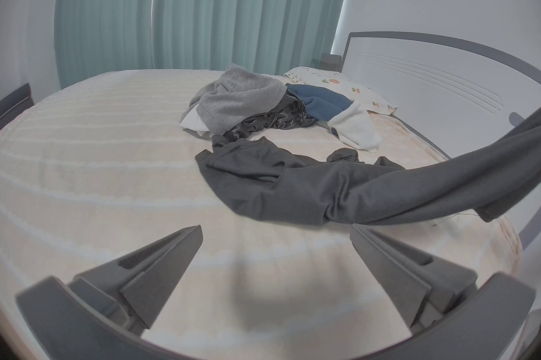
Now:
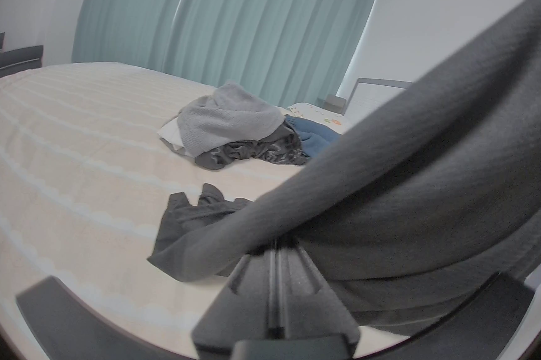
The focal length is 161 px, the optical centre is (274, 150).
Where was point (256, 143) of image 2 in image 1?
[266, 114]
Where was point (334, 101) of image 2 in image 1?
[329, 59]
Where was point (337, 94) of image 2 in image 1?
[331, 52]
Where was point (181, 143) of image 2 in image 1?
[206, 129]
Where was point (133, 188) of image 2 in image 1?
[179, 173]
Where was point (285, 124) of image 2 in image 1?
[288, 93]
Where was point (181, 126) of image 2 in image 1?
[203, 114]
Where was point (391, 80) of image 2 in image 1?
[383, 31]
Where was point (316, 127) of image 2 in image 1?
[316, 90]
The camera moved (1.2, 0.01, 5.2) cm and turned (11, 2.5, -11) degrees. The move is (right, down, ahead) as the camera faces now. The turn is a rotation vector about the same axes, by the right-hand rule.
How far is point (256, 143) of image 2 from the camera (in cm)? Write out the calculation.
Same point in image 1: (266, 114)
Lens distortion: small
Corrected for the turn = (266, 114) rotated by (-11, -2.5, 11) degrees = (263, 144)
Parallax in x = 263 - 256 = 7 px, too small to triangulate
Depth ≈ 33.5 cm
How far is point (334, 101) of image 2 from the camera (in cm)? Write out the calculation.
Same point in image 1: (329, 59)
Lens distortion: too large to triangulate
Depth ≈ 136.3 cm
